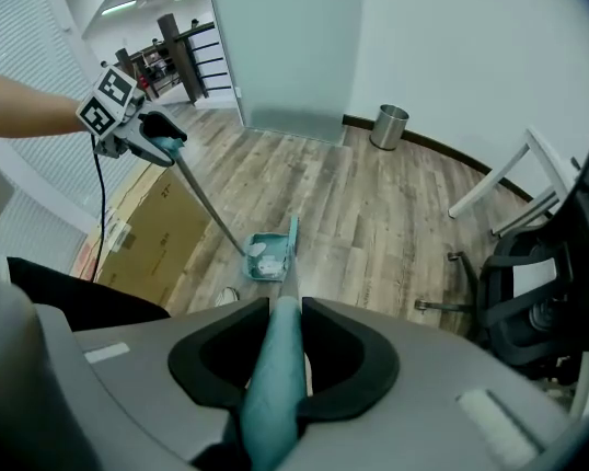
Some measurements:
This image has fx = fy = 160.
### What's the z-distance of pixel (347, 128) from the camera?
about 1271 mm

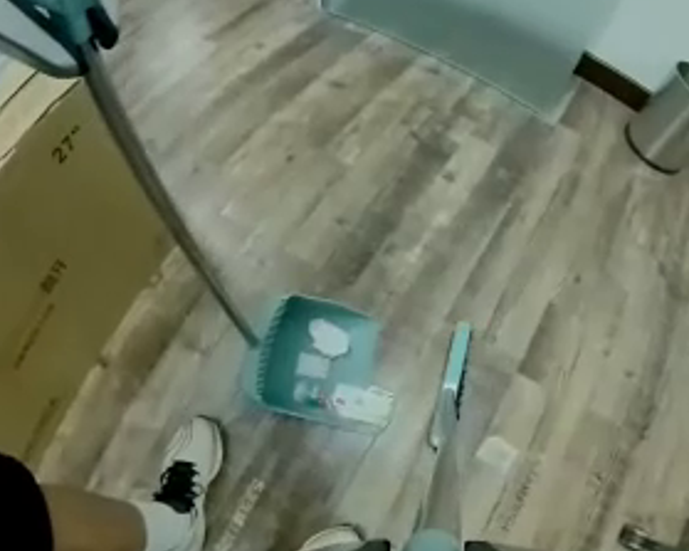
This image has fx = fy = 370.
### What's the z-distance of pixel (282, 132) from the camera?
about 1055 mm

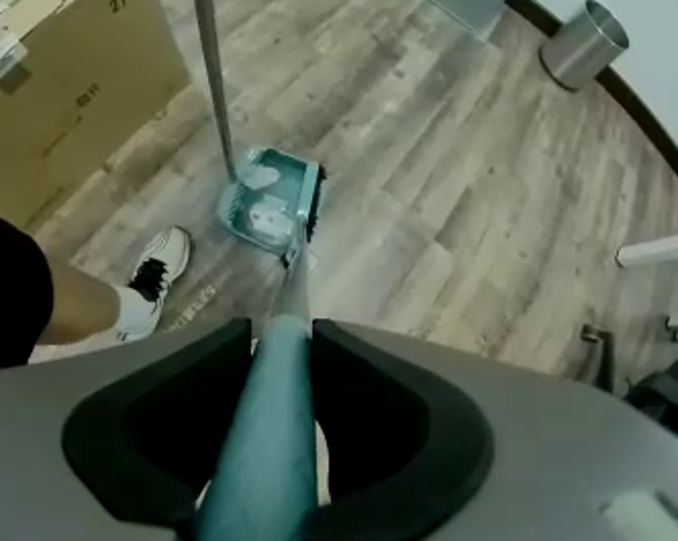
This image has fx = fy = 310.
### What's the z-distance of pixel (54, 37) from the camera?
about 284 mm

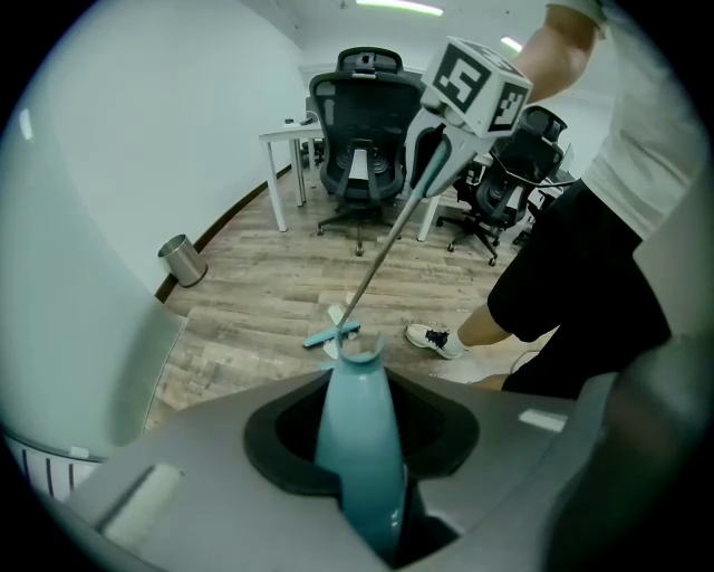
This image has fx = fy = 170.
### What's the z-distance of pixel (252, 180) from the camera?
about 1678 mm

